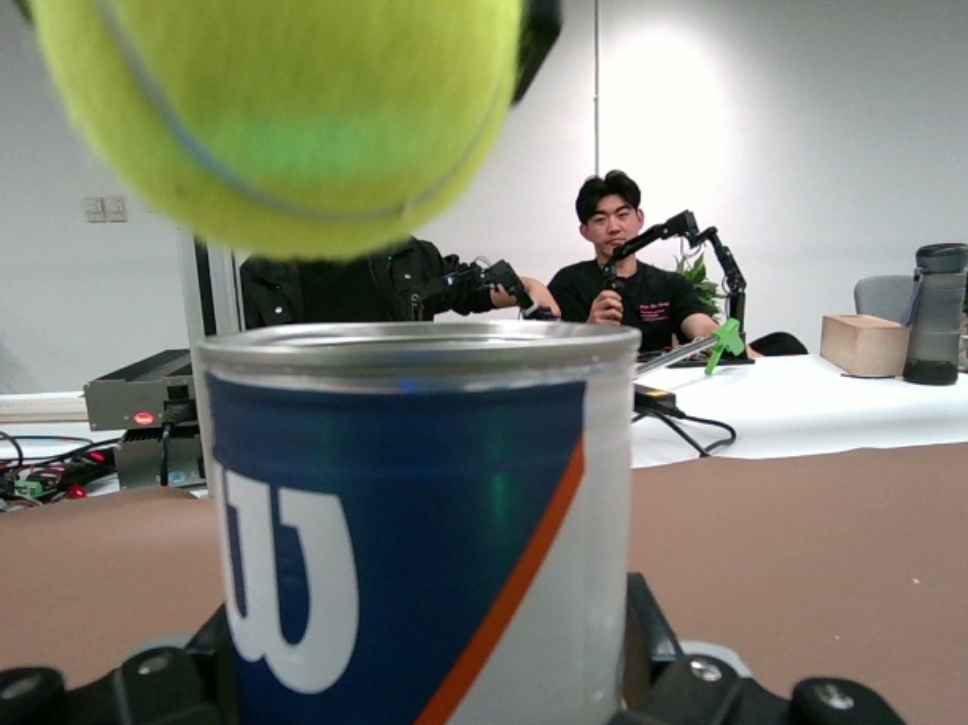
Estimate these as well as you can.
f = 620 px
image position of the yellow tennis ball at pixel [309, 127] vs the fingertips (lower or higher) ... higher
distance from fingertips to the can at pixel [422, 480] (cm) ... 8.9
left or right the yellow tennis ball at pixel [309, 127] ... left
